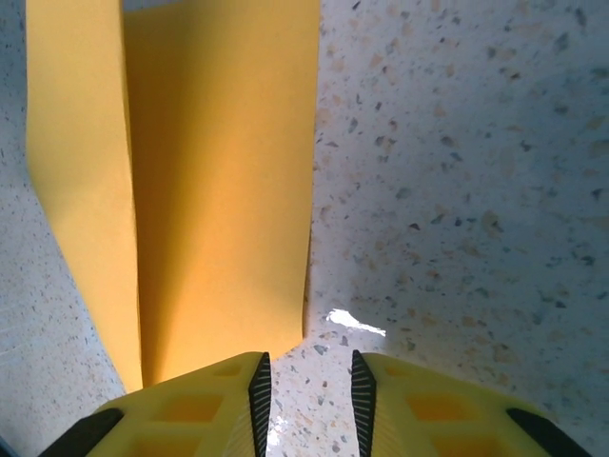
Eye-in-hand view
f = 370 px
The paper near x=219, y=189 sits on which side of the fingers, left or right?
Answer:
Left
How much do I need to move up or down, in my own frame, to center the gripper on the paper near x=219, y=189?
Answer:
0.031 m up
